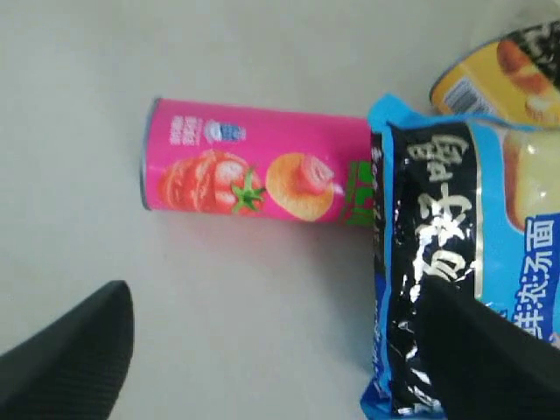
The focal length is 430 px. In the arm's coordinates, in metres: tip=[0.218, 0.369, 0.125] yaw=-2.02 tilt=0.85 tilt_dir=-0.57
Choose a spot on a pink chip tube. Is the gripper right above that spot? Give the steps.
Pink chip tube: at (254, 171)
Spot straight below the gripper: (238, 361)
Gap right in the picture ≈ -0.001 m
Gap up in the picture ≈ 0.086 m
Picture right, in the arm's axes = (cos(yaw), sin(yaw)) = (cos(-2.02), sin(-2.02)) = (-0.434, -0.901)
Picture up, in the arm's axes = (-sin(yaw), cos(yaw)) = (0.901, -0.434)
Move = gap right · picture right + gap up · picture up = -0.001 · (-0.434, -0.901) + 0.086 · (0.901, -0.434) = (0.078, -0.036) m
New position = tip + move = (0.218, 0.369) + (0.078, -0.036) = (0.296, 0.333) m
Distance to move = √(0.078² + (-0.036)²) = 0.086 m
Lined up (within 0.02 m)? 0.086 ≥ 0.02, so no
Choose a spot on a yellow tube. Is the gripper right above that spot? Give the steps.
Yellow tube: at (504, 75)
Spot straight below the gripper: (238, 361)
Gap right in the picture ≈ 0.158 m
Gap up in the picture ≈ 0.170 m
Picture right, in the arm's axes = (cos(yaw), sin(yaw)) = (cos(-2.02), sin(-2.02)) = (-0.434, -0.901)
Picture up, in the arm's axes = (-sin(yaw), cos(yaw)) = (0.901, -0.434)
Move = gap right · picture right + gap up · picture up = 0.158 · (-0.434, -0.901) + 0.170 · (0.901, -0.434) = (0.085, -0.216) m
New position = tip + move = (0.218, 0.369) + (0.085, -0.216) = (0.303, 0.153) m
Distance to move = √(0.085² + (-0.216)²) = 0.232 m
Lined up (within 0.02 m)? 0.232 ≥ 0.02, so no
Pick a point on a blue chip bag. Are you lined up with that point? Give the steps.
Blue chip bag: at (463, 262)
Spot straight below the gripper: (238, 361)
Gap right in the picture ≈ 0.094 m
Gap up in the picture ≈ 0.036 m
Picture right, in the arm's axes = (cos(yaw), sin(yaw)) = (cos(-2.02), sin(-2.02)) = (-0.434, -0.901)
Picture up, in the arm's axes = (-sin(yaw), cos(yaw)) = (0.901, -0.434)
Move = gap right · picture right + gap up · picture up = 0.094 · (-0.434, -0.901) + 0.036 · (0.901, -0.434) = (-0.008, -0.100) m
New position = tip + move = (0.218, 0.369) + (-0.008, -0.100) = (0.210, 0.269) m
Distance to move = √((-0.008)² + (-0.100)²) = 0.100 m
Lined up (within 0.02 m)? 0.100 ≥ 0.02, so no
